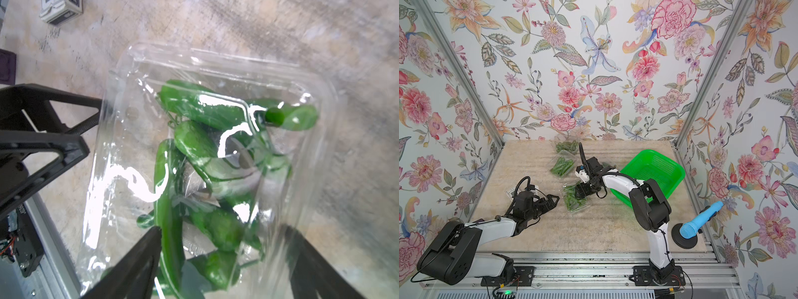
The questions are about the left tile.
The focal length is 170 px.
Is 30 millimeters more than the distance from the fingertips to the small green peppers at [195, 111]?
no
